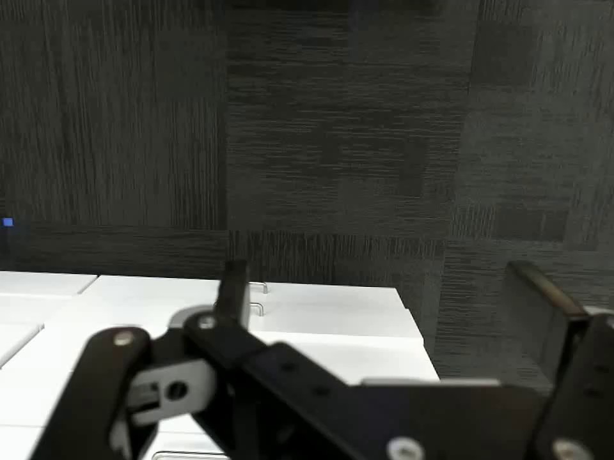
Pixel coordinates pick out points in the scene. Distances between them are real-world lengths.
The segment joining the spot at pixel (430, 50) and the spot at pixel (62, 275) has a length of 1.08 metres.
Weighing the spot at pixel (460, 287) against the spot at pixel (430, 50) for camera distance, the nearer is the spot at pixel (430, 50).
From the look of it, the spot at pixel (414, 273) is 1.32 metres from the camera.
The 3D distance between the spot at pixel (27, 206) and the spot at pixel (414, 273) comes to 1.07 metres.
